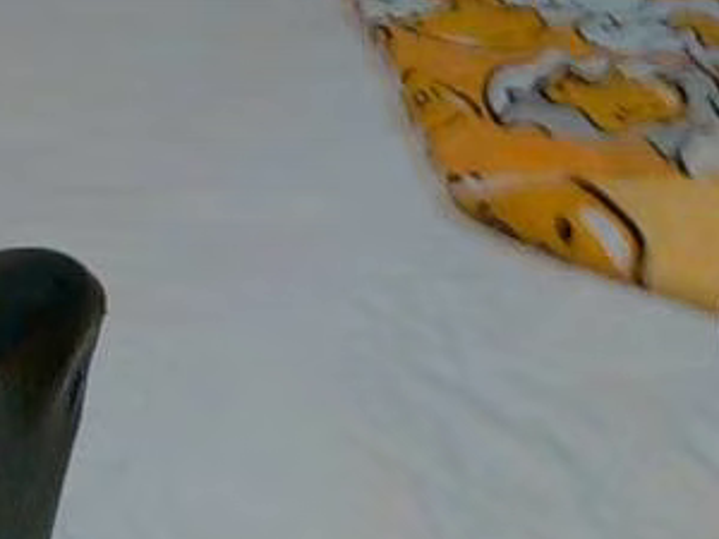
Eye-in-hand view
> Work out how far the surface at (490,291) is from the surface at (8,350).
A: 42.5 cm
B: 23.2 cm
A
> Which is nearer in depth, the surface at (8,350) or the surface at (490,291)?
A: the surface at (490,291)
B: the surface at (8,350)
B
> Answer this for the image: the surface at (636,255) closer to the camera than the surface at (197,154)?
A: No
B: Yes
B
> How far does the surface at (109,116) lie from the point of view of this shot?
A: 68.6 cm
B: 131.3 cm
A
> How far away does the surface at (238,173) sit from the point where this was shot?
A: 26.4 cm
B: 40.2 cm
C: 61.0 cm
C
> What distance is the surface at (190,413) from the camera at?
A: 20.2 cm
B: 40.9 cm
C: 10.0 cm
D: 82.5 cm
B
